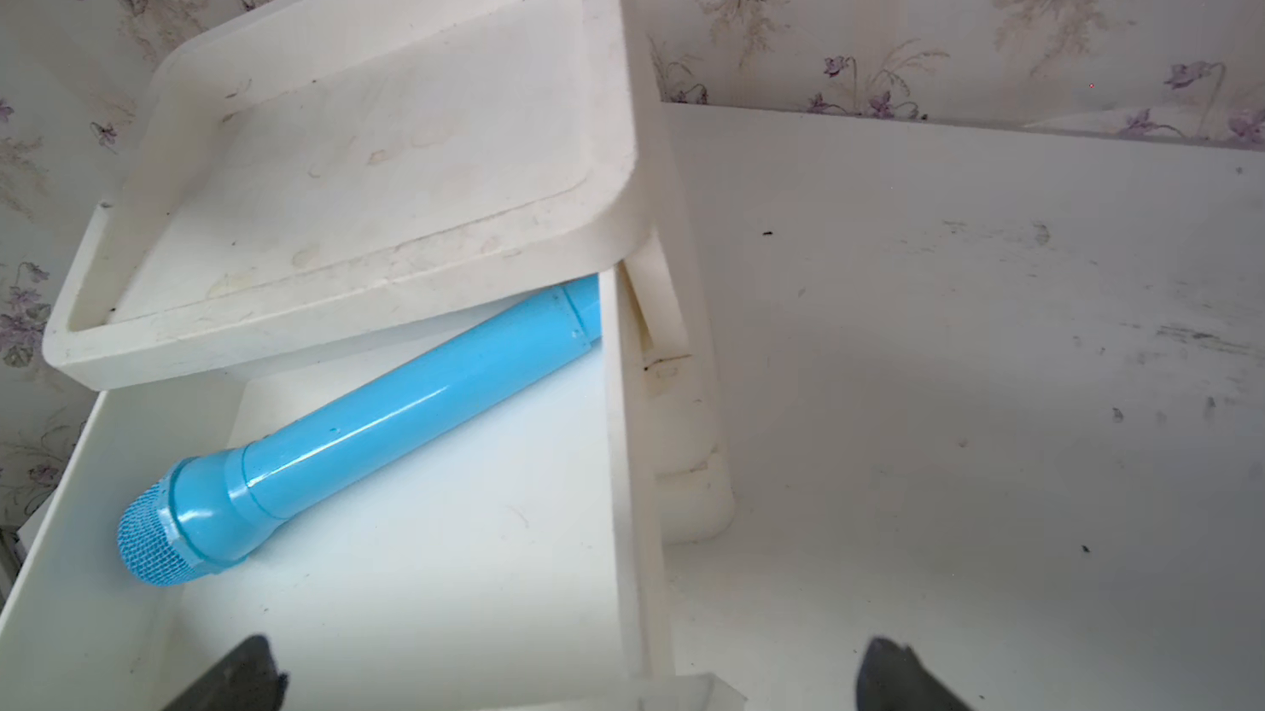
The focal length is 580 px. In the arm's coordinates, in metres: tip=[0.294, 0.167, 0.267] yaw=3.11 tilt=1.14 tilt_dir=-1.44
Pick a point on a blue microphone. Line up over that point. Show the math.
Blue microphone: pixel (353, 429)
Where the gripper would land: (626, 708)
Error right in the image ≈ -0.119 m
Error up in the image ≈ 0.103 m
Image right, in the arm's axes = (cos(yaw), sin(yaw)) = (cos(3.11), sin(3.11)) = (-1.000, 0.032)
Image up, in the arm's axes = (-sin(yaw), cos(yaw)) = (-0.032, -1.000)
Move = error right × image right + error up × image up = -0.119 × (-1.000, 0.032) + 0.103 × (-0.032, -1.000) = (0.116, -0.107) m
Goal = tip + move = (0.294, 0.167) + (0.116, -0.107) = (0.410, 0.060) m
Distance to move = √(0.116² + (-0.107)²) = 0.158 m
Lined up to begin with (within 0.02 m)? 0.158 ≥ 0.02, so no
